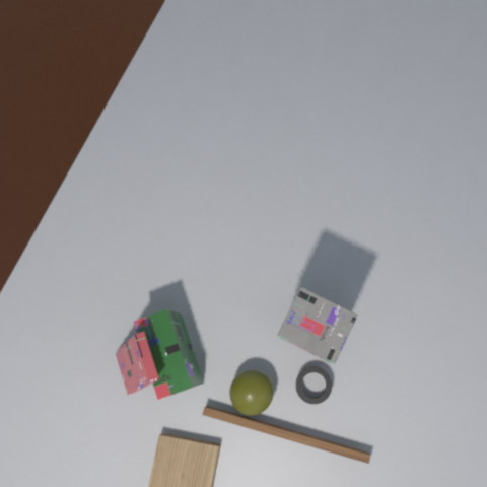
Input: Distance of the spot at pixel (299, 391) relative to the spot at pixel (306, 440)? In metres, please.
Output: 0.061
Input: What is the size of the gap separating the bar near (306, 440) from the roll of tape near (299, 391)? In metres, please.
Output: 0.039
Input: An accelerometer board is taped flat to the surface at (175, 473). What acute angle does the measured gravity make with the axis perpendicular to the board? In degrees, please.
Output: 0
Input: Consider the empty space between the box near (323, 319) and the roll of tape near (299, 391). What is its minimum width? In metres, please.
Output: 0.011
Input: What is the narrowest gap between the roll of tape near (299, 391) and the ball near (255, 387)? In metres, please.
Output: 0.029
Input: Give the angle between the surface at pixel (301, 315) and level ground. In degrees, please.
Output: 0
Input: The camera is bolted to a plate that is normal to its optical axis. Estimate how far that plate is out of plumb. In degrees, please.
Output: 77
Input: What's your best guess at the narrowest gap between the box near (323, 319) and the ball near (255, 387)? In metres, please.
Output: 0.049
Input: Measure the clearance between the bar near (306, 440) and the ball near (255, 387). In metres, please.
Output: 0.006
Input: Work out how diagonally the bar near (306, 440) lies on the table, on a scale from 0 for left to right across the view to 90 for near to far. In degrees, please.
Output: 16
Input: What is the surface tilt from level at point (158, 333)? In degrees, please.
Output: 0
